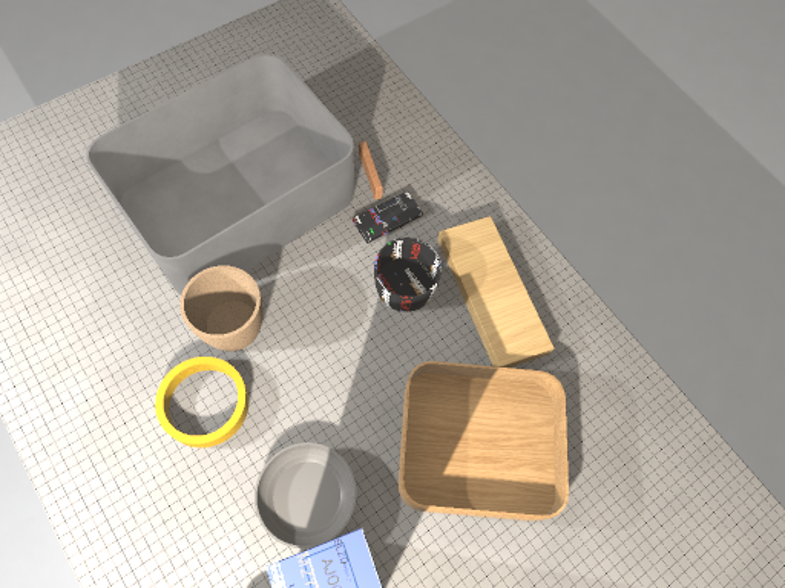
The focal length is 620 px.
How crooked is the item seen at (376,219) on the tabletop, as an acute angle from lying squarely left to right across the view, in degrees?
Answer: ~31°
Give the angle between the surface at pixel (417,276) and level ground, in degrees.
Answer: ~0°
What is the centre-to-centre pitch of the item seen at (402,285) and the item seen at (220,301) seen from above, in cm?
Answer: ~20.3 centimetres
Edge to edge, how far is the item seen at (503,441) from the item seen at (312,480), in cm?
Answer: ~4.4 centimetres
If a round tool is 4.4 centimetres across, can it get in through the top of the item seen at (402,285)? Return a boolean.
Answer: true
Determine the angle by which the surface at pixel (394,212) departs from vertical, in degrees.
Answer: ~90°
